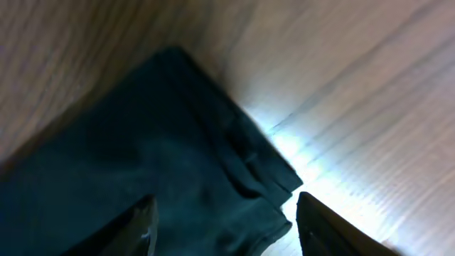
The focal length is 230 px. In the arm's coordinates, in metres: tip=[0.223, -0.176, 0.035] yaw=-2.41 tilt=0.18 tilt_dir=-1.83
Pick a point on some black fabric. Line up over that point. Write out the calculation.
Black fabric: pixel (166, 142)
Where the gripper would land: (213, 159)
Error right in the image ≈ -0.027 m
Error up in the image ≈ 0.012 m
Image right, in the arm's axes = (cos(yaw), sin(yaw)) = (cos(-2.41), sin(-2.41)) = (-0.744, -0.668)
Image up, in the arm's axes = (-sin(yaw), cos(yaw)) = (0.668, -0.744)
Move = error right × image right + error up × image up = -0.027 × (-0.744, -0.668) + 0.012 × (0.668, -0.744) = (0.028, 0.009) m
New position = tip + move = (0.223, -0.176) + (0.028, 0.009) = (0.251, -0.167) m
Distance to move = √(0.028² + 0.009²) = 0.029 m
Lined up before moving (within 0.02 m)? 0.029 ≥ 0.02, so no
